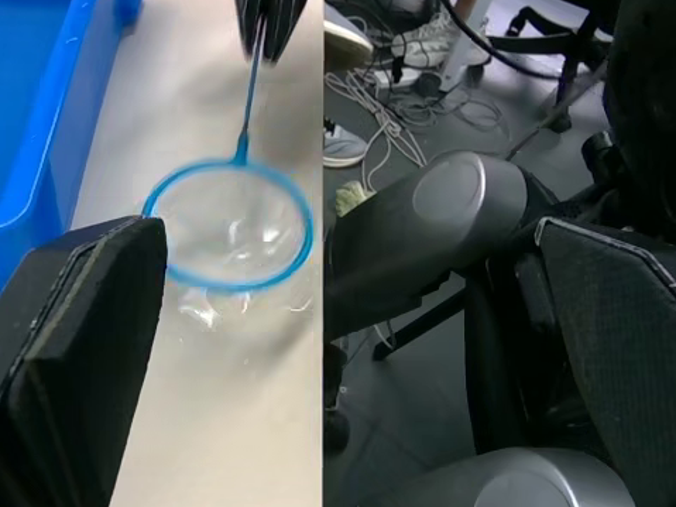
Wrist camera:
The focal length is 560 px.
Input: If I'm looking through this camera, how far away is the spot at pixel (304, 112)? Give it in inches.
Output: approx. 13.9 inches
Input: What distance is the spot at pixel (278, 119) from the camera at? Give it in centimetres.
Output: approx. 34.5 centimetres
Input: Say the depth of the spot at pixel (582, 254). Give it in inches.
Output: approx. 3.5 inches
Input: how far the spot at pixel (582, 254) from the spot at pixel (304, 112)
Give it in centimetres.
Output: approx. 28.6 centimetres
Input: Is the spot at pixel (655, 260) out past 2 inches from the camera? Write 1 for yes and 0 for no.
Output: 1
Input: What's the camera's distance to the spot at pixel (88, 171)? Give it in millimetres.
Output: approx. 280 millimetres
